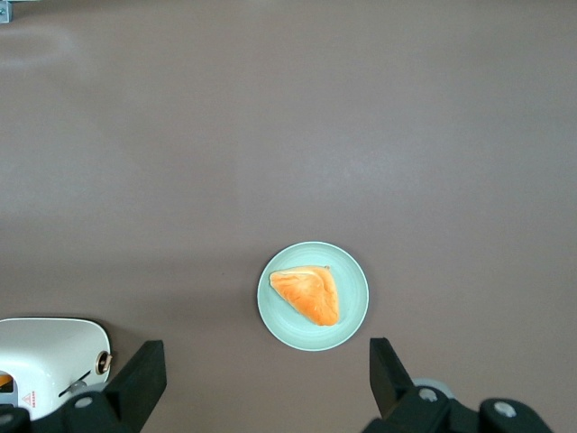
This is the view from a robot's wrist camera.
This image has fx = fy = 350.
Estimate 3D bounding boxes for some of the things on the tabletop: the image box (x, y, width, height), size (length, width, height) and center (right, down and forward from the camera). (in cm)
light green plate: [257, 242, 112, 109], [19.6, 19.5, 1.7], [4.4, 14.5, 63.4] cm

